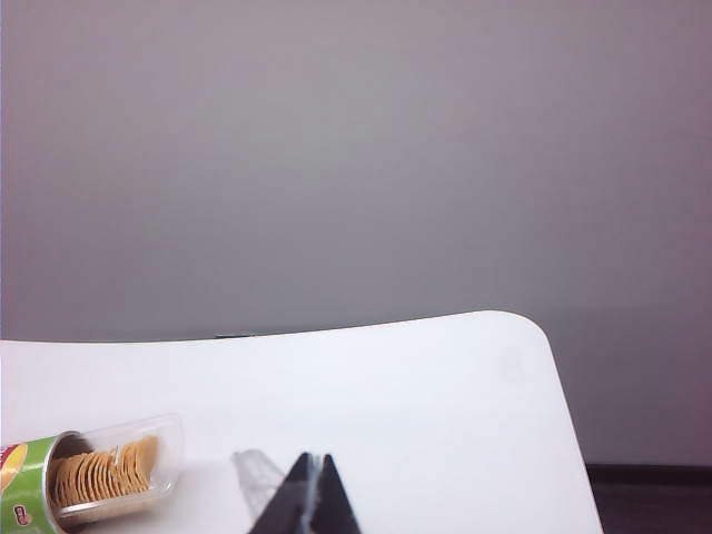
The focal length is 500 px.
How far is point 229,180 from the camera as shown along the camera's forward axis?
78.8 cm

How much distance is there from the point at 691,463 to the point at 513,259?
25.12 inches

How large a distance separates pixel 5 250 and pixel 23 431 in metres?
0.61

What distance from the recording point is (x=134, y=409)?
45.4cm

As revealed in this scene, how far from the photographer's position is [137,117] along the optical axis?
0.75m

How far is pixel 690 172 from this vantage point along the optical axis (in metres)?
0.70

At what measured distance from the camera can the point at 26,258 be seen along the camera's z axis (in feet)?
3.04

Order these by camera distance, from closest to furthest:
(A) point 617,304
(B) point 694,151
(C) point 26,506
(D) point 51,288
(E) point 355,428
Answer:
(C) point 26,506, (E) point 355,428, (B) point 694,151, (A) point 617,304, (D) point 51,288

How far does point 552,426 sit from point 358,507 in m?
0.15

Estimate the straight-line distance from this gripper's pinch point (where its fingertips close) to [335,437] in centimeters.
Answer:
31.5

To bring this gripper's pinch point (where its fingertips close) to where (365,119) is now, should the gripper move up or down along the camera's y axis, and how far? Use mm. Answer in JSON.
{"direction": "up", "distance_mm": 241}

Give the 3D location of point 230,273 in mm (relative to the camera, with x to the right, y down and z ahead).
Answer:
(-232, 14, 892)

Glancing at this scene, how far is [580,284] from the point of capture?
32.22 inches

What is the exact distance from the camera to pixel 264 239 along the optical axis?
33.23 inches

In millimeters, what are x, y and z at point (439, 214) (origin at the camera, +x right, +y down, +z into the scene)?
(119, -79, 776)

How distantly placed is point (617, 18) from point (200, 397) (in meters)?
0.63

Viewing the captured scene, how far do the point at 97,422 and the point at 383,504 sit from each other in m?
0.27

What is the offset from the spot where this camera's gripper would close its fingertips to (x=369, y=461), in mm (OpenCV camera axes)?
(14, 106, 276)

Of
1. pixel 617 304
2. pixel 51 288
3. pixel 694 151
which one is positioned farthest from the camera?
pixel 51 288

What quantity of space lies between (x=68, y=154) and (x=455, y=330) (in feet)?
2.21

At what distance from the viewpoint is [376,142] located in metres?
0.72

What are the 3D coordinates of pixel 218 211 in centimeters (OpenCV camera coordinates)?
(-23.4, -8.7, 82.3)

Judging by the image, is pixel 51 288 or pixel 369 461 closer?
pixel 369 461

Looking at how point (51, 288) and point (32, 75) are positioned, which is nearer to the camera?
point (32, 75)

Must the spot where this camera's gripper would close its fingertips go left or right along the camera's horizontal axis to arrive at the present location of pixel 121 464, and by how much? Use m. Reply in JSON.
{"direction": "left", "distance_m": 0.151}

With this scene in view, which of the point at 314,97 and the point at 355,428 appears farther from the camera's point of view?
the point at 314,97

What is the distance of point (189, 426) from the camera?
427 mm
